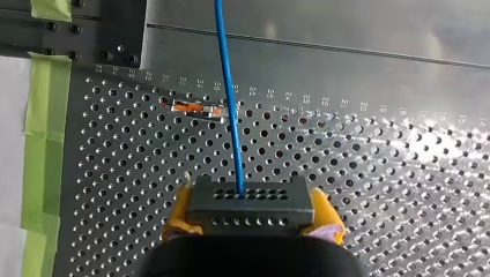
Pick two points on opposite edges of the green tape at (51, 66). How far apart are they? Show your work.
Physical size ≈ 24.4 cm
Opposite edges: (37, 255), (51, 57)
Size in the image = √((51 − 37)² + (255 − 57)²) = 198 px
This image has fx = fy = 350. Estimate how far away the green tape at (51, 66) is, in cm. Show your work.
Depth = focal length × physical size ÷ size in the image = 350 × 24.4 ÷ 198 = 43.1 cm
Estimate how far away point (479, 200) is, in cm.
36.6
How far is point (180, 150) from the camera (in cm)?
40.0
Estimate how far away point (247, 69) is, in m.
0.38
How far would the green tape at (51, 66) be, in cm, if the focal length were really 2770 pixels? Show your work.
Depth = focal length × physical size ÷ size in the image = 2770 × 24.4 ÷ 198 = 341.4 cm
